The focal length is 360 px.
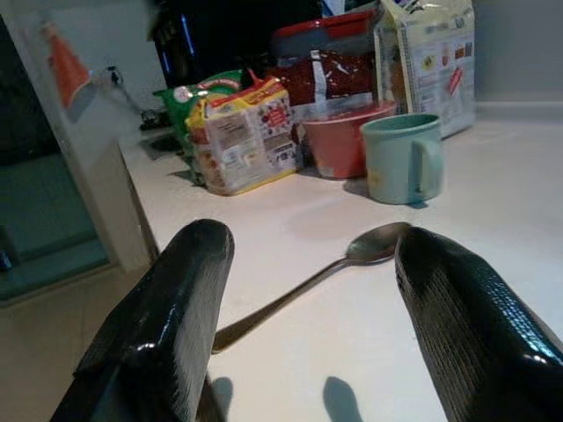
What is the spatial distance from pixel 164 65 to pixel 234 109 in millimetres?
371

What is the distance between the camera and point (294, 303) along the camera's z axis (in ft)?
0.849

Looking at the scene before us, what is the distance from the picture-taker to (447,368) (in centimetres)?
7.4

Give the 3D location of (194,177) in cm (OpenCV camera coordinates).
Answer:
(-15.4, -5.9, 61.6)

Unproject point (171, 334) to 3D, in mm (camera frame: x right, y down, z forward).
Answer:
(-19, 21, 60)

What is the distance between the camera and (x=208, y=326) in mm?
82

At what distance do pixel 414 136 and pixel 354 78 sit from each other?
0.800 feet

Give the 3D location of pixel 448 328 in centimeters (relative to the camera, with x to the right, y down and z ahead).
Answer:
(3.3, 2.4, 7.3)

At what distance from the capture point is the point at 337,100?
55.2cm

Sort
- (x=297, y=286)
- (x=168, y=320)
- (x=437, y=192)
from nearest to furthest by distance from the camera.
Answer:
(x=168, y=320)
(x=297, y=286)
(x=437, y=192)

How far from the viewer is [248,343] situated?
0.231m

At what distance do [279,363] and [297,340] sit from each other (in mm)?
20

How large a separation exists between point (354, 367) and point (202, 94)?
0.483 meters

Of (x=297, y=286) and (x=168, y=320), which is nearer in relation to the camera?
(x=168, y=320)

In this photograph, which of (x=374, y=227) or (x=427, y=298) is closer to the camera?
(x=427, y=298)

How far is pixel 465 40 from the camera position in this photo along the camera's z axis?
1.723ft

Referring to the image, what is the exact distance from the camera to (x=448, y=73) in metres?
0.523

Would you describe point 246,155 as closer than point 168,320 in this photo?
No

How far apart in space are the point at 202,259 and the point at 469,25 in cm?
59.7

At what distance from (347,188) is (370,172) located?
65 millimetres

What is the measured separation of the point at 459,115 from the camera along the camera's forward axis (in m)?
0.553

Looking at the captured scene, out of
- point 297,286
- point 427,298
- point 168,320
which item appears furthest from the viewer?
point 297,286

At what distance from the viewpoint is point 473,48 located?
539 mm
